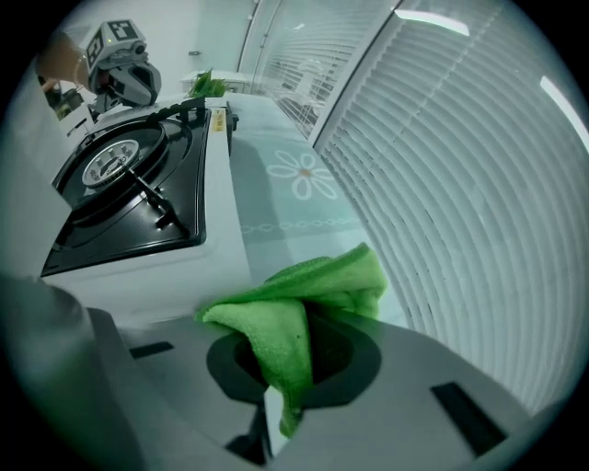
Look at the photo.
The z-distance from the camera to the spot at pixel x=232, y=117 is 159 mm.
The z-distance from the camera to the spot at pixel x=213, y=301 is 67 mm.
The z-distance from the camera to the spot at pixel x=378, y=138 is 216 mm.
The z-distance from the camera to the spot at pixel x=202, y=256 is 68 mm.
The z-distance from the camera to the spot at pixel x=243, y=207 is 190 mm.
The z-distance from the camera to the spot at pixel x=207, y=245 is 72 mm.
